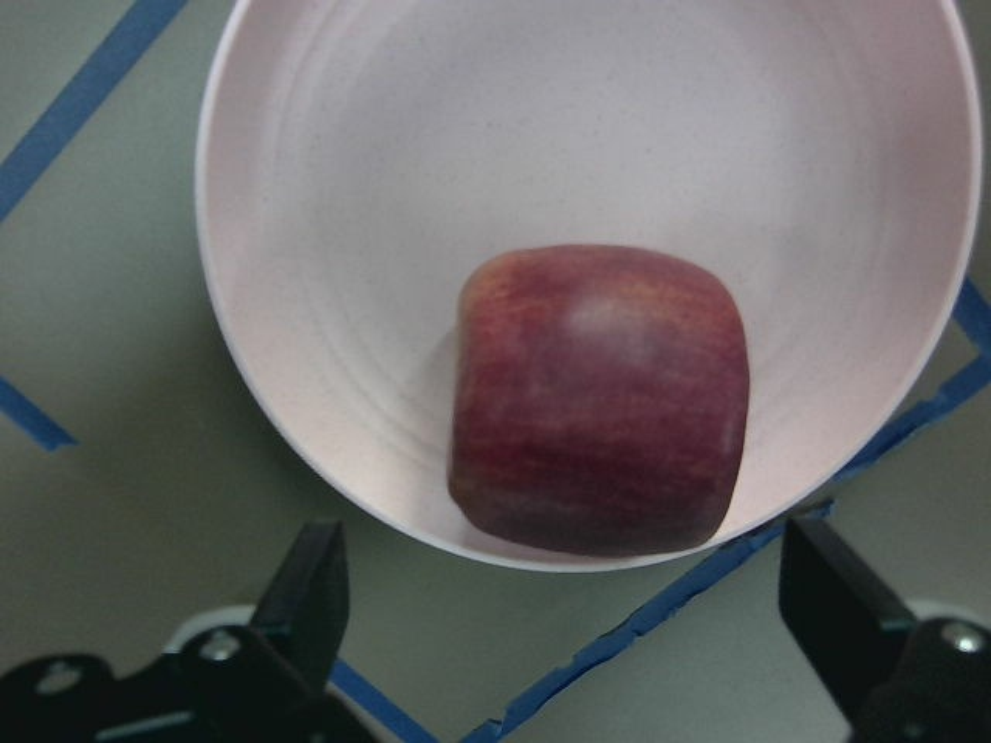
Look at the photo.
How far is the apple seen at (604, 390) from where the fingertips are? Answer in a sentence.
The straight-line distance between the gripper tips and the apple seen at (604, 390) is 3.7cm.
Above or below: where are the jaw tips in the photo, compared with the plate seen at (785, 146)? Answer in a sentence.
In the photo, the jaw tips are below the plate seen at (785, 146).
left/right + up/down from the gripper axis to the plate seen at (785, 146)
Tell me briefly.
The gripper should go 6.3cm to the right and 9.0cm up.
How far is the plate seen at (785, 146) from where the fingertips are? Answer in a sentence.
The straight-line distance between the gripper tips and the plate seen at (785, 146) is 12.5cm.
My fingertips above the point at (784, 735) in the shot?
Yes.
